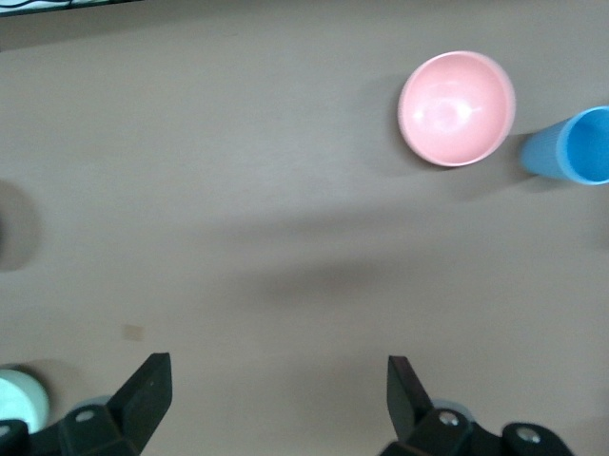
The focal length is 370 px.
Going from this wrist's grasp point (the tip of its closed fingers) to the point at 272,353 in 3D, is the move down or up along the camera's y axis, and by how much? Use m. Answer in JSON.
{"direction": "down", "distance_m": 0.125}

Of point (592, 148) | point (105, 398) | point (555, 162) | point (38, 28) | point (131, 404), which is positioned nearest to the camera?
point (131, 404)

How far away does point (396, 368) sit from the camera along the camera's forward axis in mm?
134

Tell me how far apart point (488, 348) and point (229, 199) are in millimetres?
434

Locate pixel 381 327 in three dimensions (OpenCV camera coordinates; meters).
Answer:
(0.108, 0.143, 0.536)

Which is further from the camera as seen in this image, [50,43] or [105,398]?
[105,398]

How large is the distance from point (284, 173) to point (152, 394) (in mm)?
404

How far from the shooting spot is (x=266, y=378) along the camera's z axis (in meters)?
0.550

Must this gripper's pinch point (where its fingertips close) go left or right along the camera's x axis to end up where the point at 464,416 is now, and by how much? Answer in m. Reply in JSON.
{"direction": "right", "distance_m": 0.057}

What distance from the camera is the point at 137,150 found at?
1.678 feet

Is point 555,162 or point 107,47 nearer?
point 555,162

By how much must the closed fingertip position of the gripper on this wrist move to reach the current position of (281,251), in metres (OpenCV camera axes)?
(-0.026, -0.029, 0.361)

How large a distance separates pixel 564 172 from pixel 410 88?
0.661ft

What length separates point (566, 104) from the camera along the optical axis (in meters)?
0.492

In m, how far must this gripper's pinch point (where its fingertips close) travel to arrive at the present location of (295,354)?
0.401

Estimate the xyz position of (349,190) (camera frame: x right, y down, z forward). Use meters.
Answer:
(0.059, -0.054, 0.512)

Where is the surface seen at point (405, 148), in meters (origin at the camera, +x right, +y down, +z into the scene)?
(0.135, -0.111, 0.503)

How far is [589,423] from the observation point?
548 mm

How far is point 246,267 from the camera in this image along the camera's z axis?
0.529 metres

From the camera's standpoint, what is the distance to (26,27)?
1.618 ft

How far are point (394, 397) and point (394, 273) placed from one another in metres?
0.401

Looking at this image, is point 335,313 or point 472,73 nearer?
point 472,73

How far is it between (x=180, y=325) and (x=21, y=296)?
24.1cm

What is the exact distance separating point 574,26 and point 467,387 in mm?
519

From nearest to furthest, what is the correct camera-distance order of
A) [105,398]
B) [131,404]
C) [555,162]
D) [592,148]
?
[131,404], [555,162], [592,148], [105,398]

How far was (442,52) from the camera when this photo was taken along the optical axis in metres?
0.487

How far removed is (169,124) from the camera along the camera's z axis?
1.660 ft
